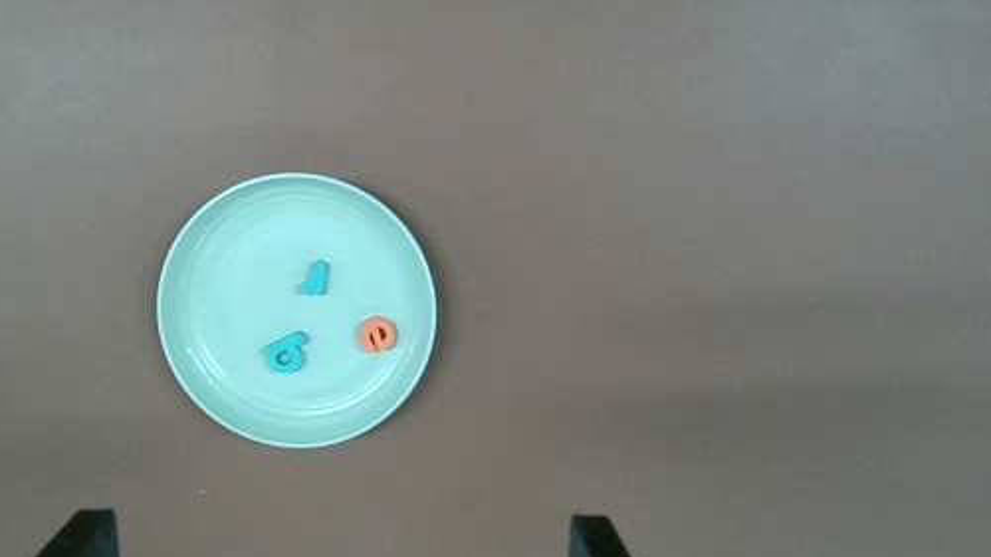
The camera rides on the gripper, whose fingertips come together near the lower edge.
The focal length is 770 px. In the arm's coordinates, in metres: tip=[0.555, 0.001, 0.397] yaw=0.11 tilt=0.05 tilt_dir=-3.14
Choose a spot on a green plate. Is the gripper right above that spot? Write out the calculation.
Green plate: at (203, 347)
Going straight down, the gripper lands at: (410, 276)
Offset right in the image ≈ -0.154 m
Offset up in the image ≈ -0.053 m
Image right, in the arm's axes = (cos(yaw), sin(yaw)) = (cos(0.11), sin(0.11)) = (0.994, 0.110)
Image up, in the arm's axes = (-sin(yaw), cos(yaw)) = (-0.110, 0.994)
Move = offset right × image right + offset up × image up = -0.154 × (0.994, 0.110) + (-0.053) × (-0.110, 0.994) = (-0.147, -0.070) m
New position = tip + move = (0.555, 0.001) + (-0.147, -0.070) = (0.408, -0.069) m
Distance to move = √((-0.147)² + (-0.070)²) = 0.163 m
Lined up (within 0.02 m)? 0.163 ≥ 0.02, so no
